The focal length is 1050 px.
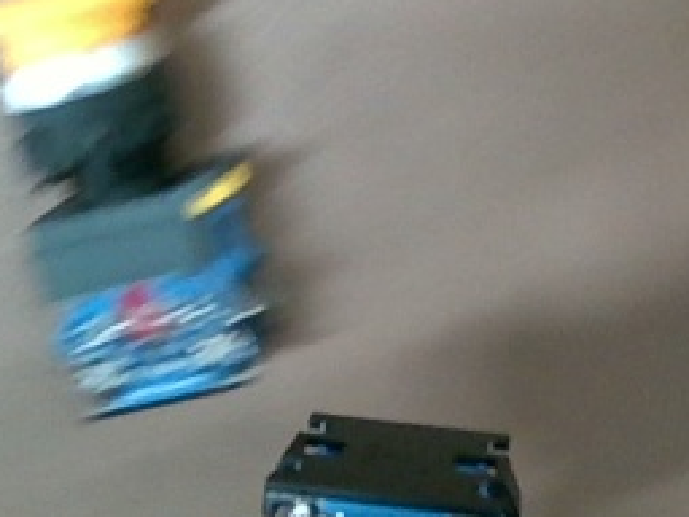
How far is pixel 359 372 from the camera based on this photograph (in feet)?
0.743

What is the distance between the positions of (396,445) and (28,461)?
0.122 metres

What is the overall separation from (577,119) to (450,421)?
0.071 meters

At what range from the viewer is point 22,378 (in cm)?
23.8

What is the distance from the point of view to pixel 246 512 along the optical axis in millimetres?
239

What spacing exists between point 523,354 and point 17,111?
11.0 cm

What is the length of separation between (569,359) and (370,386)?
4.3 cm

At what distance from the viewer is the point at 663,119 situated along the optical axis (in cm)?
20.2

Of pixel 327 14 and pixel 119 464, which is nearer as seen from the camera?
pixel 327 14

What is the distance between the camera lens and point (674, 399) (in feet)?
0.713

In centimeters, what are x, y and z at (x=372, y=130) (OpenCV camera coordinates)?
(0.6, -2.6, 21.2)

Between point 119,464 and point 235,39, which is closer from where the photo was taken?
point 235,39

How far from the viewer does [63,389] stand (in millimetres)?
237

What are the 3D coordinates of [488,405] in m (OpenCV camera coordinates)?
(0.031, 0.031, 0.224)

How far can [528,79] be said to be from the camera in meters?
0.204

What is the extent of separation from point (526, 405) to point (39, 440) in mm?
108

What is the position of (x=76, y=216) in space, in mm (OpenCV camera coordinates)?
(-48, -8, 194)

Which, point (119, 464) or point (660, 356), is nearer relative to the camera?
point (660, 356)

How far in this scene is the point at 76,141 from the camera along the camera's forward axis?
7.43 inches

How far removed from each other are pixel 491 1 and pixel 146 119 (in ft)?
0.228

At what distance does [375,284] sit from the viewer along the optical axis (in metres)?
0.220
